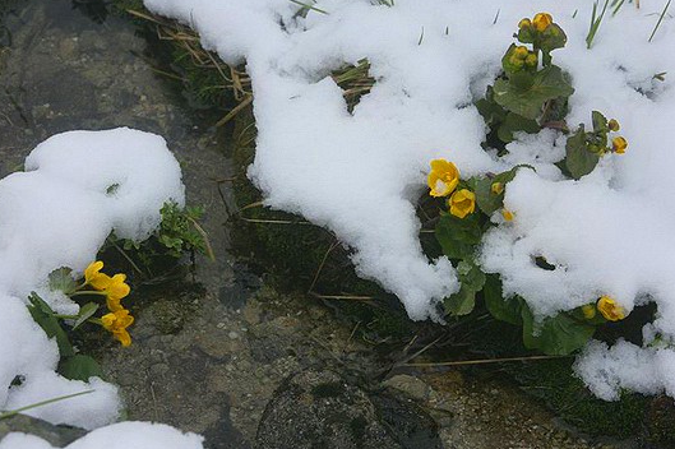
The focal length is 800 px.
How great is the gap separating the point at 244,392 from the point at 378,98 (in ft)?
3.78

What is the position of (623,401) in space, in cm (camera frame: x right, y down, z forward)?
(94, 58, 265)

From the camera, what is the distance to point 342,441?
256 centimetres

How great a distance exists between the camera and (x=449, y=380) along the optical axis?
2.84 metres

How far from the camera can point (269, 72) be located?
10.1ft

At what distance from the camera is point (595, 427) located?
272 cm

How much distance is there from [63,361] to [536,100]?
1.76 meters

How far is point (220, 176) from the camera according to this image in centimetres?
327

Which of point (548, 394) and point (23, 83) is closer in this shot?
point (548, 394)

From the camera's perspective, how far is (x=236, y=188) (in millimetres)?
3122

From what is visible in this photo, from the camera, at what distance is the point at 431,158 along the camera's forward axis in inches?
109

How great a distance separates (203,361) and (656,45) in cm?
210

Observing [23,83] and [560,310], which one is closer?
[560,310]

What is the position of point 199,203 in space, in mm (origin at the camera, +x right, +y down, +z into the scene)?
(-549, -84, 3184)

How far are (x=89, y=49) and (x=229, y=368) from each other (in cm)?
172

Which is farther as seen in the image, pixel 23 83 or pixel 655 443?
pixel 23 83

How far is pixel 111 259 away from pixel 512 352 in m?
1.47

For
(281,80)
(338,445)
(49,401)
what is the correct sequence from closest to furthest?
(49,401) < (338,445) < (281,80)

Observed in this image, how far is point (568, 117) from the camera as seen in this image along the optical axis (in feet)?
9.37

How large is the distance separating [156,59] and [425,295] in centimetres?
176

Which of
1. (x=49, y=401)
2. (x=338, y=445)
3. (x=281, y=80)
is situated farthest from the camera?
(x=281, y=80)

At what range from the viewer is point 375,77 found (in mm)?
2963

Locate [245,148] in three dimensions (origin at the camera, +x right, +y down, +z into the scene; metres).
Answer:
(-0.36, -0.30, 3.13)
